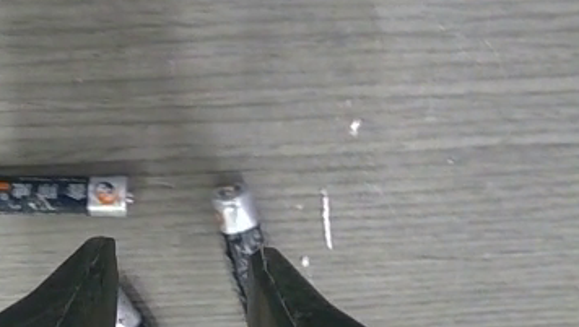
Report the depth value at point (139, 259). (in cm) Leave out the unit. 17.8
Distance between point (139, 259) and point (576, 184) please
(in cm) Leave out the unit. 11.5
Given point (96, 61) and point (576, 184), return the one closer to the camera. point (96, 61)
